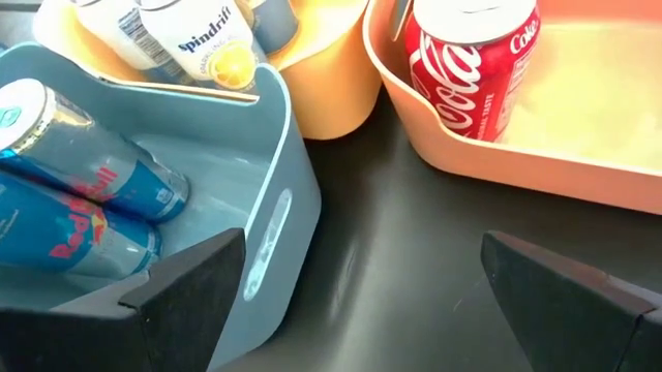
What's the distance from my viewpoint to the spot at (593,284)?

6.8 cm or so.

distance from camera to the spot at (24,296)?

I'd estimate 22.3 cm.

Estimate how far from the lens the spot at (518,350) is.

Somewhere near 20.9 cm.

